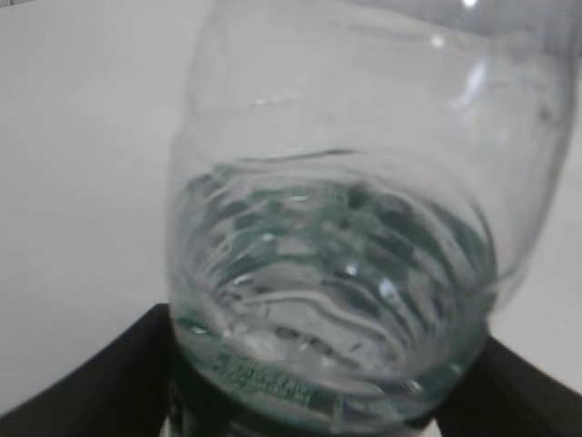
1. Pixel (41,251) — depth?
18.4 centimetres
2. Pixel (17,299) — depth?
16.5 centimetres
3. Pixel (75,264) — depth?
18.2 centimetres
